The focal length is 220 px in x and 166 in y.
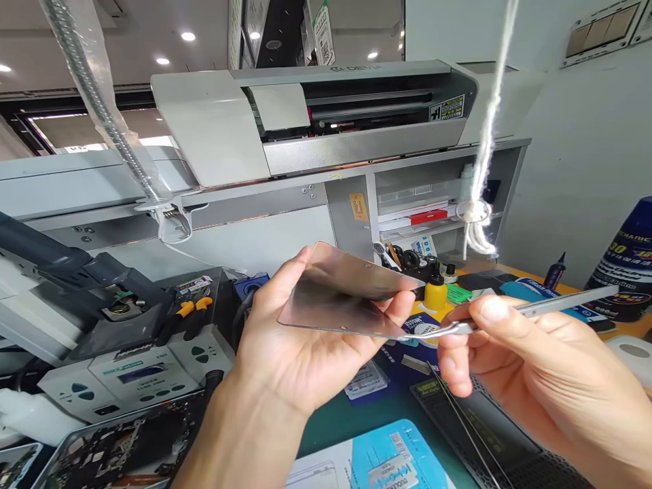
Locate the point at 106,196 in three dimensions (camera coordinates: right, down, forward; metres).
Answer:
(-0.264, -0.076, 0.248)

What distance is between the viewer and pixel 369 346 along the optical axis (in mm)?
155

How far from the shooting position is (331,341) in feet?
0.525

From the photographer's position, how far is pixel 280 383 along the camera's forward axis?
120mm

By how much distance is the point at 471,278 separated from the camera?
492mm

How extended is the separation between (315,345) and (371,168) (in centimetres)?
30.0

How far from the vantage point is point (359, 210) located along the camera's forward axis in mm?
386

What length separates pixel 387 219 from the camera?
1.298 ft

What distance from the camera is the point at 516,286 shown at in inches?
16.85

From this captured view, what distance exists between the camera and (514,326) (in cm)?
11.3

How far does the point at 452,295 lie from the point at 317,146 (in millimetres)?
437

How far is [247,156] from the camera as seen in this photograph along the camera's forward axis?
0.821 ft

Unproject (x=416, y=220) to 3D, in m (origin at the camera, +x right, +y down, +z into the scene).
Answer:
(0.161, -0.056, 0.398)

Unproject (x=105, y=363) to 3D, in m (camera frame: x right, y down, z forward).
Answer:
(-0.262, 0.187, 0.244)
